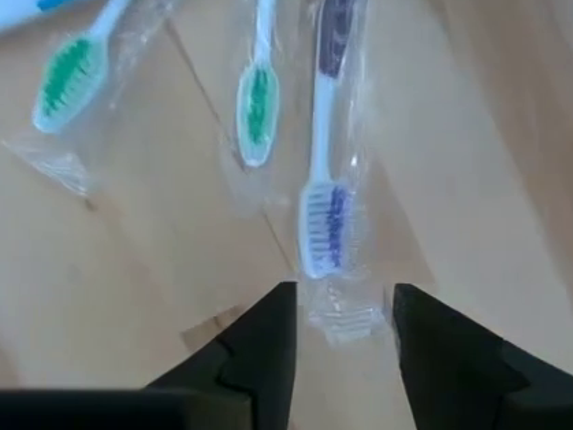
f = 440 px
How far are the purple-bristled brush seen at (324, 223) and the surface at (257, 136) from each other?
Going straight from the purple-bristled brush seen at (324, 223) to the surface at (257, 136) covers 35 mm.
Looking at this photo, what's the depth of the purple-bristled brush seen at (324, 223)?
From the viewpoint of this photo, the purple-bristled brush seen at (324, 223) is 143 mm away.
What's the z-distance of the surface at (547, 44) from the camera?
The distance from the camera to the surface at (547, 44) comes out to 154 mm.
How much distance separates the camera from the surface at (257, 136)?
The distance between the lens and the surface at (257, 136) is 142 mm.
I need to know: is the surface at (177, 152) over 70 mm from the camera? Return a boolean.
True
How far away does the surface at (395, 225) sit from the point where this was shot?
In camera coordinates, the surface at (395, 225) has a depth of 152 mm.
